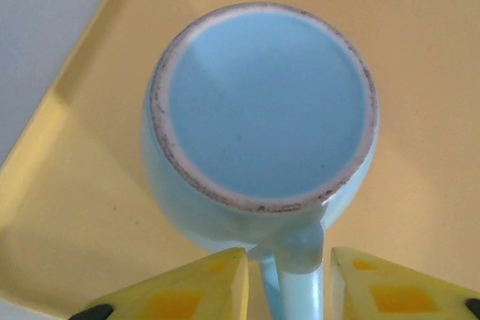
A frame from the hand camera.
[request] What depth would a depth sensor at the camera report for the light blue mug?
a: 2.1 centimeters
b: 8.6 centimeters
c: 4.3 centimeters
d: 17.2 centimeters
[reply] b
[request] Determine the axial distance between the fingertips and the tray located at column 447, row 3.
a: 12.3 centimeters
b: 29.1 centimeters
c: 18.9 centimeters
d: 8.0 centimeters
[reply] c
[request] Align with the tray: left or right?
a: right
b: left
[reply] a
